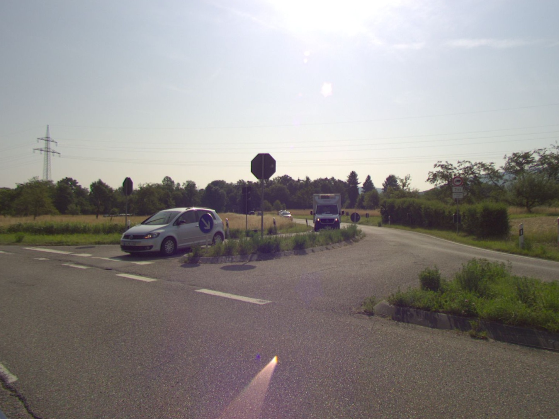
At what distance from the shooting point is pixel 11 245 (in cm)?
1760

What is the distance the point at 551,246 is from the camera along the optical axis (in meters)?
15.4

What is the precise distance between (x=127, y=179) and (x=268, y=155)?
9428mm

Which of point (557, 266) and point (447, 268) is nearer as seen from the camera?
point (447, 268)

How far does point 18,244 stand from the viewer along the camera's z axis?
59.3ft

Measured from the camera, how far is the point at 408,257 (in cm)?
1224

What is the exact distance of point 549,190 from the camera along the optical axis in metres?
44.8

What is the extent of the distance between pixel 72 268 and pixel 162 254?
9.27 ft

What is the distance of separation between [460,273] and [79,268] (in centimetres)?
945

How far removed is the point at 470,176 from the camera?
53426mm

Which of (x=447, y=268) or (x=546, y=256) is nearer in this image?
(x=447, y=268)

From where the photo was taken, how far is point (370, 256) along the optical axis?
40.8ft

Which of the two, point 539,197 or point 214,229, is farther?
point 539,197

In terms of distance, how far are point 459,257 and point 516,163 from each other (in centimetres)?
6290

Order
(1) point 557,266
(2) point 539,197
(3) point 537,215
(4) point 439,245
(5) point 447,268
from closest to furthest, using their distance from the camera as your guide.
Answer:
(5) point 447,268
(1) point 557,266
(4) point 439,245
(3) point 537,215
(2) point 539,197

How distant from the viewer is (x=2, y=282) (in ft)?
26.8

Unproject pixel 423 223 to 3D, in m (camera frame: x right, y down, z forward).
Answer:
(11.94, 1.14, 31.85)

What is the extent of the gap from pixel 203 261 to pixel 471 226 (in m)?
17.3

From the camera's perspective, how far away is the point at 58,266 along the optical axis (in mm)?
10614

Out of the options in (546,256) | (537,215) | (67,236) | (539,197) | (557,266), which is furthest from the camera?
(539,197)

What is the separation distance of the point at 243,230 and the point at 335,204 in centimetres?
1074

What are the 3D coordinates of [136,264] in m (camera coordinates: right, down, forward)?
(-3.97, 1.49, 10.73)

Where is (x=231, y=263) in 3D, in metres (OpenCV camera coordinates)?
(-1.34, 1.49, 10.91)
